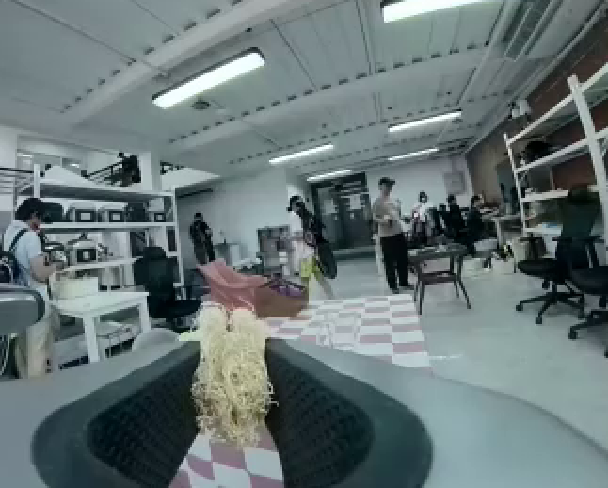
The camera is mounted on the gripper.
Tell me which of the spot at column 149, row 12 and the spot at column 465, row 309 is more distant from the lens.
The spot at column 465, row 309.
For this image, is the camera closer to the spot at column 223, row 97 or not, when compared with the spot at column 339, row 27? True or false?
False.
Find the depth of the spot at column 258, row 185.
About 5.37 meters.
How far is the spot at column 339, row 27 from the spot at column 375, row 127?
About 3.32 meters.
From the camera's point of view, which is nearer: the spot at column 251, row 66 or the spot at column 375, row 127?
The spot at column 251, row 66.
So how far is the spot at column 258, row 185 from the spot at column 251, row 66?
About 3.34 meters.
